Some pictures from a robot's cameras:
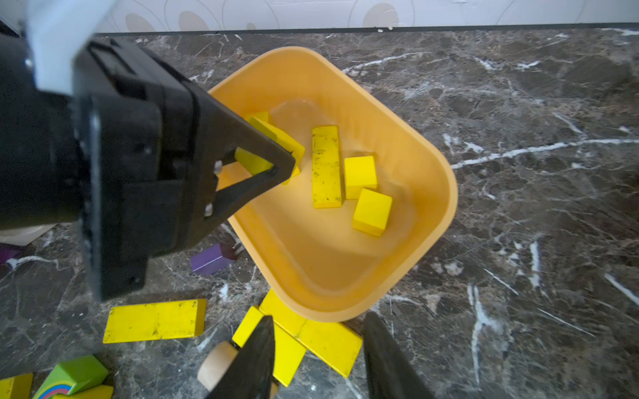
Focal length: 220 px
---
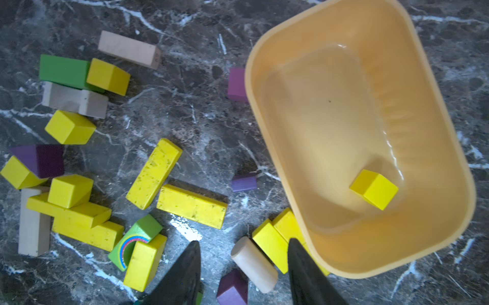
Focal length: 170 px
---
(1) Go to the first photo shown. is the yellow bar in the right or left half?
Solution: Left
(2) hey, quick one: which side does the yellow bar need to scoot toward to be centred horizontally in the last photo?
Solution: Right
